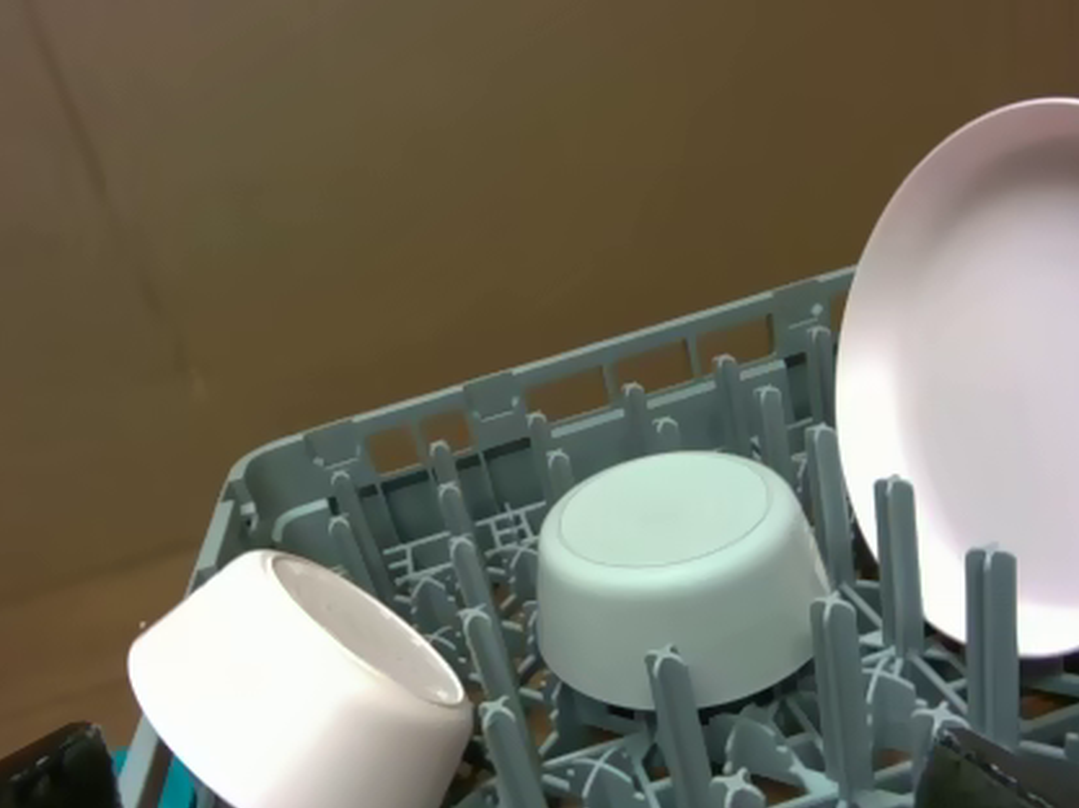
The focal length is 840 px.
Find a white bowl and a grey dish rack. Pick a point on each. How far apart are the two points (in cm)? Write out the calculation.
White bowl: at (679, 552), depth ≈ 28.5 cm
Grey dish rack: at (694, 773), depth ≈ 26.4 cm
Gap across the image ≈ 6.7 cm
Depth gap = 28.5 - 26.4 = 2.1 cm
Straight-line distance = sqrt(gap across the image^2 + depth gap^2) = sqrt(6.7^2 + 2.1^2) = 7.0 cm
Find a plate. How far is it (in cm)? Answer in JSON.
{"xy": [1057, 361], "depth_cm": 28.9}
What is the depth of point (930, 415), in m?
0.347
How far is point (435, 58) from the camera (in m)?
0.515
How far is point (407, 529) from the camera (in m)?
0.504
